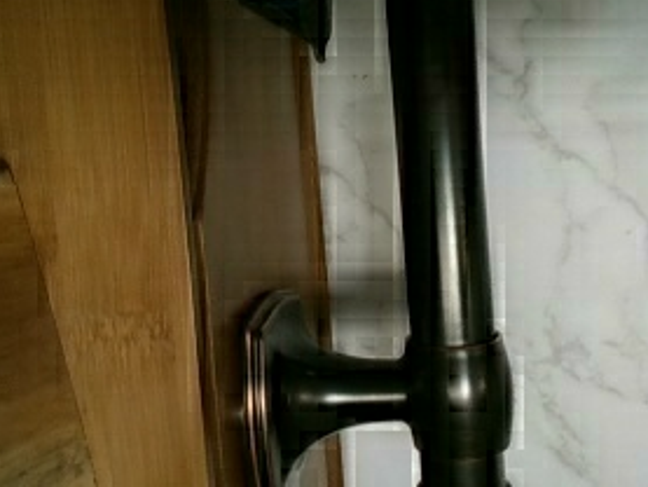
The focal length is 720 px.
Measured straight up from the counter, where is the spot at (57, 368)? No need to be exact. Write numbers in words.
One hundred thirty-three millimetres
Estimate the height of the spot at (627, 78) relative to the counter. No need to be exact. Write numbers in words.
Zero millimetres
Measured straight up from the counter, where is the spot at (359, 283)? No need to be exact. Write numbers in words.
Zero millimetres
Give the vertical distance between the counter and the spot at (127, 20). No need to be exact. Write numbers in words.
One hundred twenty-nine millimetres
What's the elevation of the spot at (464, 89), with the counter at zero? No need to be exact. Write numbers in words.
Eighty millimetres
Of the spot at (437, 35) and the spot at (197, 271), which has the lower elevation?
The spot at (437, 35)
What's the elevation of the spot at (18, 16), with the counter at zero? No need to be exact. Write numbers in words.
One hundred twenty-nine millimetres
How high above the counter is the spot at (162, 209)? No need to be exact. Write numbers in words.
One hundred twenty-nine millimetres
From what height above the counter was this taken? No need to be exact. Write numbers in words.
Two hundred sixty-one millimetres
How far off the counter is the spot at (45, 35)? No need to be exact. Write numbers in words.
One hundred twenty-nine millimetres
